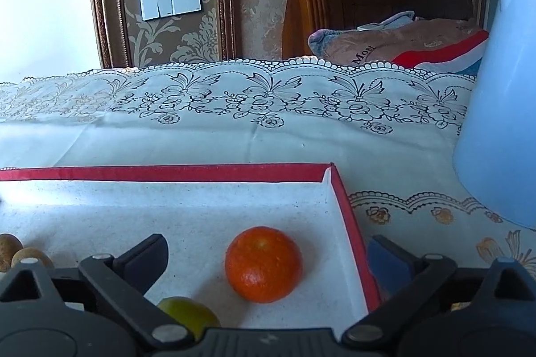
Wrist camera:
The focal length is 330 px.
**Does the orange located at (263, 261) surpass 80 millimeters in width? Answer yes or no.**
no

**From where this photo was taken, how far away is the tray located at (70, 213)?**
232 millimeters

